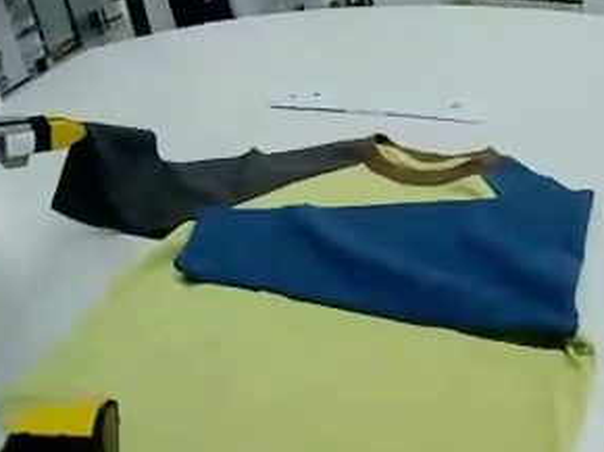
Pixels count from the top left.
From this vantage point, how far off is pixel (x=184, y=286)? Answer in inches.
13.5in

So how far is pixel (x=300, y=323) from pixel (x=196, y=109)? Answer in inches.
19.1in

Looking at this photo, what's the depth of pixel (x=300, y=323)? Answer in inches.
11.3in

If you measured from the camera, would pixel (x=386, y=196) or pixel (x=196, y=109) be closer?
pixel (x=386, y=196)

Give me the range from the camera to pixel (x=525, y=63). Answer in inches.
22.2in

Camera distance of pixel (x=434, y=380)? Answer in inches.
9.1in

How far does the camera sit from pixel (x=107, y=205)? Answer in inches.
16.8in

